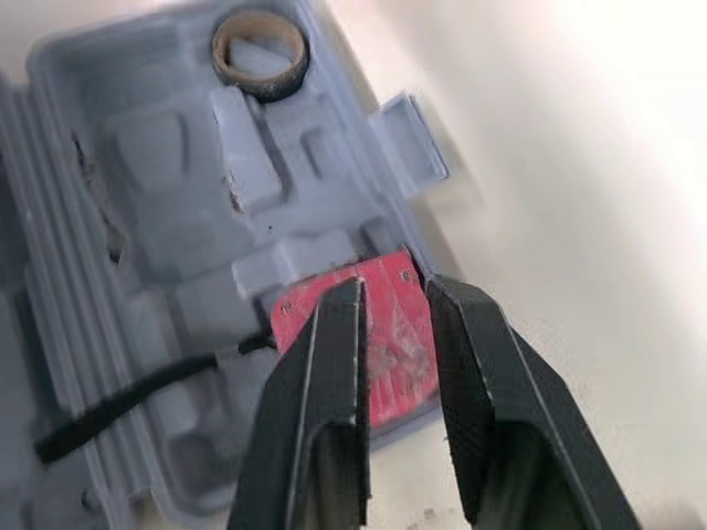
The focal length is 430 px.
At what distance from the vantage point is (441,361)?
0.083m

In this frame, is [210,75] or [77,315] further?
[210,75]

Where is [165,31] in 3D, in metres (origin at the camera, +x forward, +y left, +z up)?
(0.188, 0.083, 0.102)

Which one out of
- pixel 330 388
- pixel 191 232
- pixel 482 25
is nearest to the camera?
pixel 330 388

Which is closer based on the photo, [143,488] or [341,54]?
[143,488]

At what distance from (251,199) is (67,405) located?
98 mm

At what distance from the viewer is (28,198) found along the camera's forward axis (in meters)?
0.163

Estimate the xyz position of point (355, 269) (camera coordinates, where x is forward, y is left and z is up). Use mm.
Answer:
(167, 0, -2)

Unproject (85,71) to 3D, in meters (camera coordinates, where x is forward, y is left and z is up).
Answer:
(0.183, 0.114, 0.083)

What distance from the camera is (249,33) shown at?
191 millimetres

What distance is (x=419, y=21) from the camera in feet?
0.699

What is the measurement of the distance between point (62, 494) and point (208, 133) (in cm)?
14.4

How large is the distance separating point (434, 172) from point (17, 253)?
16.4 centimetres

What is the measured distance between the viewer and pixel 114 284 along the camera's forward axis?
157mm

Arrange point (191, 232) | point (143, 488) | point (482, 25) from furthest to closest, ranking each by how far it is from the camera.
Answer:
point (482, 25), point (191, 232), point (143, 488)

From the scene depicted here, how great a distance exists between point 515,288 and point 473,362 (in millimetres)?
132

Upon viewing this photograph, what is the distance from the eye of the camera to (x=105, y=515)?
14.0 centimetres

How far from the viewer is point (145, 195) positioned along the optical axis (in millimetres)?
175

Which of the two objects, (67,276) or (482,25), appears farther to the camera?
(482,25)

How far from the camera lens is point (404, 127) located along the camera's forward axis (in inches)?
7.29

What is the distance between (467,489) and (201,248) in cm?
13.8

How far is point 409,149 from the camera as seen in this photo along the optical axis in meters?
0.182

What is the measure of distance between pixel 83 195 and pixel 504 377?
166 millimetres
